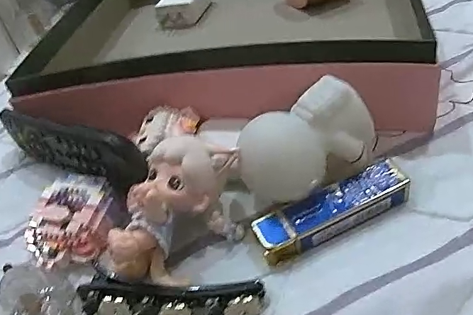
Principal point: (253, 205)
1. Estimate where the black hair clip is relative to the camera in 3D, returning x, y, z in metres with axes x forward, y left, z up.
0.191, 0.032, -0.038
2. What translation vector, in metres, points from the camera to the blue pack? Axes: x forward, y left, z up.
0.203, -0.039, 0.003
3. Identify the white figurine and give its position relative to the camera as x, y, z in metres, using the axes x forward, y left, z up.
0.199, -0.027, 0.033
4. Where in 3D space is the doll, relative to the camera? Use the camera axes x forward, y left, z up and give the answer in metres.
0.200, 0.035, 0.008
